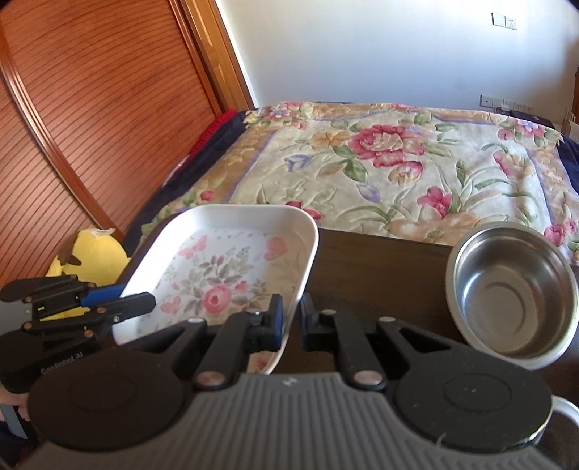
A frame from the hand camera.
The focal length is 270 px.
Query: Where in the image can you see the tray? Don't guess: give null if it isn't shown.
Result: (224, 267)
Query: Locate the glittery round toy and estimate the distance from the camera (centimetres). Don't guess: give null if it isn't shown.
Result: null
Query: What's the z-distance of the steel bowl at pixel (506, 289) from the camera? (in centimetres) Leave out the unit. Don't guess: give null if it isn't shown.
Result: 18.2
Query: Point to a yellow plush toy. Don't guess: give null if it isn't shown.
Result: (91, 249)
